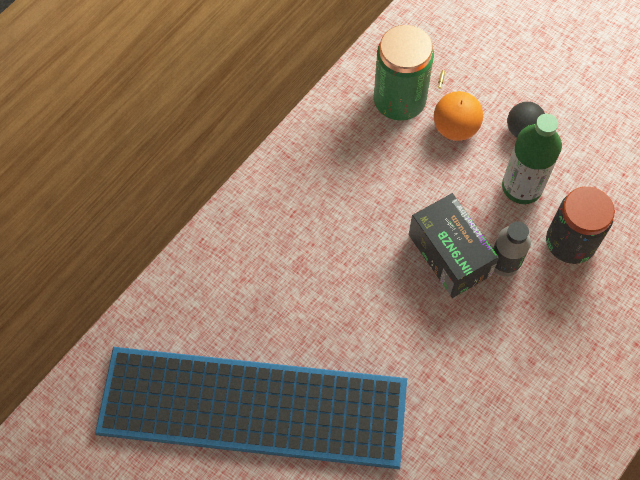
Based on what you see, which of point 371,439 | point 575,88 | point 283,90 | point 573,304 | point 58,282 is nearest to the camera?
point 371,439

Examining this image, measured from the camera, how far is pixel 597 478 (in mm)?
1353

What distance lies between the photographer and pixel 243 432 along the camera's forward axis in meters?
1.367

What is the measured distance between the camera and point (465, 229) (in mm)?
1430

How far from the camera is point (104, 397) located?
54.85 inches

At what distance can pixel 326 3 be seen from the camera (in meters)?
2.062

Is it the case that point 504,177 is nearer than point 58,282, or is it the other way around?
point 504,177

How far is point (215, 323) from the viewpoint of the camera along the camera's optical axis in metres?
1.452

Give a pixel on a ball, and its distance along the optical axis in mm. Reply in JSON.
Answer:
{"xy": [523, 116], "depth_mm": 1524}

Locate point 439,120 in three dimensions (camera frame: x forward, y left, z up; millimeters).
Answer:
(1532, -189, 189)

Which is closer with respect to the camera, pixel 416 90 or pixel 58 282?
pixel 416 90

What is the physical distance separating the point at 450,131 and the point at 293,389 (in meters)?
0.477

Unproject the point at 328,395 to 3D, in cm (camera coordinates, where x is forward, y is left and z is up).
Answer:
(138.8, -1.2, -22.3)

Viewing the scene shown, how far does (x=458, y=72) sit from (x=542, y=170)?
0.287 meters

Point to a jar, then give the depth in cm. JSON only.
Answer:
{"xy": [403, 72], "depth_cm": 146.4}

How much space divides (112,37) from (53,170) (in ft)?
0.795

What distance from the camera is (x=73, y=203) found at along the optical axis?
66.08 inches

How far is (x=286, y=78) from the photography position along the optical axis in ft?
6.961

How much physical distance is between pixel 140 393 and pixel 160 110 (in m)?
0.570
